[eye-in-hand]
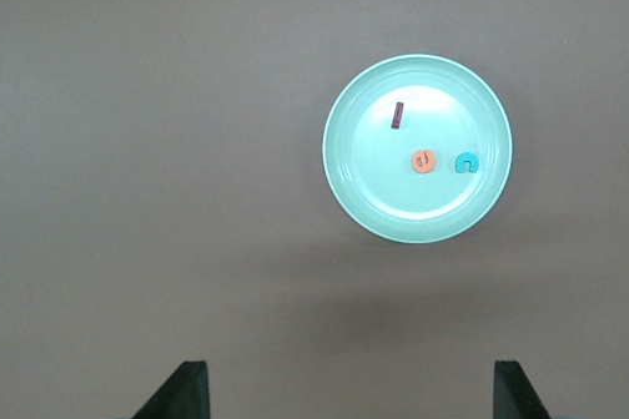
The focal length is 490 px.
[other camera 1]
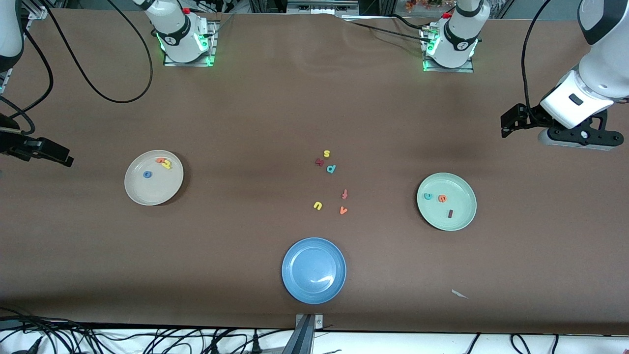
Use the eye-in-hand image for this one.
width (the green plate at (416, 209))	19.7 cm
